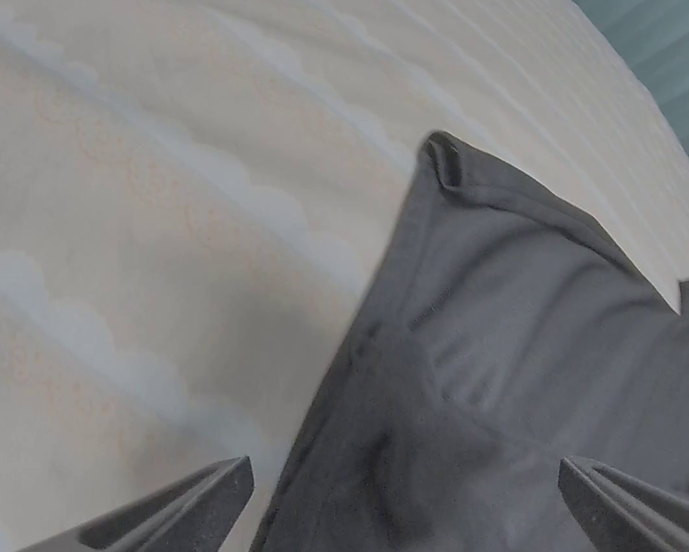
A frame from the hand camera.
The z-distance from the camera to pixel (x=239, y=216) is 13.0 cm.
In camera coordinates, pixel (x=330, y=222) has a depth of 14.5 cm.
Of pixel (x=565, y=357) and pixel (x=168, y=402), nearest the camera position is pixel (x=168, y=402).
